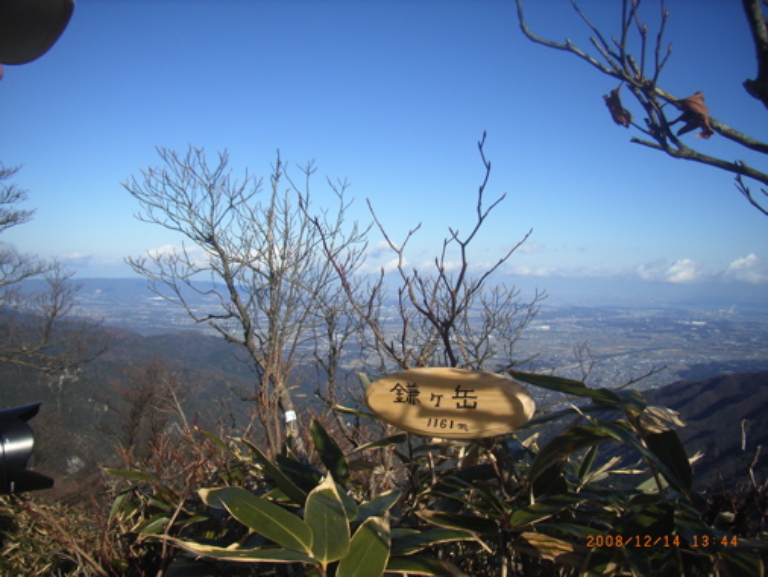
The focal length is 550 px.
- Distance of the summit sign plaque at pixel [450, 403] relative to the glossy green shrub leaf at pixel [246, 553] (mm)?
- Around 373 mm
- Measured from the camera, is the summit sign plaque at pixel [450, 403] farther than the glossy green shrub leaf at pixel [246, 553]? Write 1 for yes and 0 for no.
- 1
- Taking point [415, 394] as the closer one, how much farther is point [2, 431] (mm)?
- Around 200 mm
